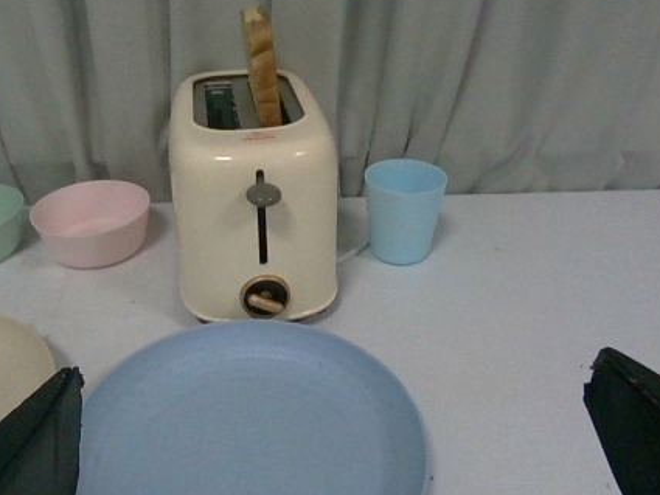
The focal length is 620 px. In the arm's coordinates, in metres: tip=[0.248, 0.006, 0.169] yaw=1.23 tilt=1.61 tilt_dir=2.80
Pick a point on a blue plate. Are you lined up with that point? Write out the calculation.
Blue plate: at (253, 450)
Going straight down, the gripper lands: below the picture
Offset right in the picture: about -0.020 m
Offset up in the picture: about 0.215 m
Picture right, in the arm's axes = (cos(yaw), sin(yaw)) = (cos(1.23), sin(1.23)) = (0.334, 0.942)
Picture up, in the arm's axes = (-sin(yaw), cos(yaw)) = (-0.942, 0.334)
Move = offset right * picture right + offset up * picture up = -0.020 * (0.334, 0.942) + 0.215 * (-0.942, 0.334) = (-0.209, 0.053) m
Goal = tip + move = (0.248, 0.006) + (-0.209, 0.053) = (0.039, 0.059) m
Length of the move = sqrt((-0.209)^2 + 0.053^2) = 0.216 m
Lined up (within 0.02 m)? 0.216 >= 0.02, so no
